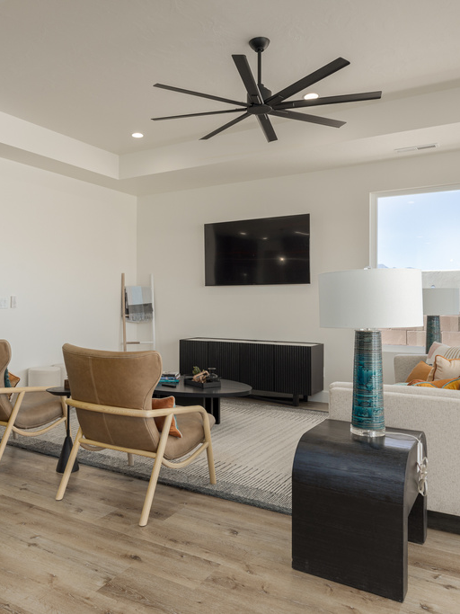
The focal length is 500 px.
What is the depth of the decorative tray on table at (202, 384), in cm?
418.9
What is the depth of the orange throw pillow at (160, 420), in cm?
281.2
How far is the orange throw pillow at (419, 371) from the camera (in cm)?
343.2
